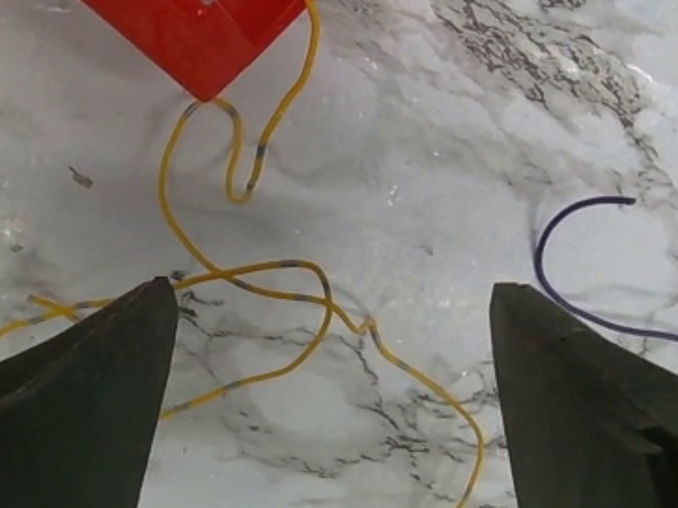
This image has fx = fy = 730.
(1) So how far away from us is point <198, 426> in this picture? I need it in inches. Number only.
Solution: 7.9
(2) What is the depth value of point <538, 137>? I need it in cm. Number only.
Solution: 19.7
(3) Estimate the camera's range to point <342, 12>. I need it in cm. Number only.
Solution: 17.3
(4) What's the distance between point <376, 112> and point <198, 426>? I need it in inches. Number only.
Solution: 3.8
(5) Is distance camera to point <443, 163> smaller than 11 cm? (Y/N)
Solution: N
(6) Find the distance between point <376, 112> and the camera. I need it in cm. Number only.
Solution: 18.4
